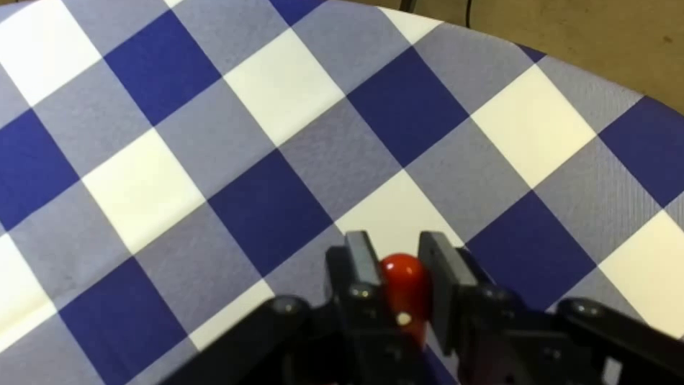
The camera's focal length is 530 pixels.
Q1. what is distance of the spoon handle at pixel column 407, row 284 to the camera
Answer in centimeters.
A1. Maybe 15.9 centimeters.

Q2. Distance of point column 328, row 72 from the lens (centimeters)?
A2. Point column 328, row 72 sits about 25.3 centimeters away.

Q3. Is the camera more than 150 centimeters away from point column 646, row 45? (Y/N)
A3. N

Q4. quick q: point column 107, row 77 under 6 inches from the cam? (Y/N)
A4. N

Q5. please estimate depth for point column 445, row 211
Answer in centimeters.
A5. It's about 24.5 centimeters away.

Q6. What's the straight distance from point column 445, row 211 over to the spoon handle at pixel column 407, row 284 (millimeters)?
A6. roughly 91 millimeters

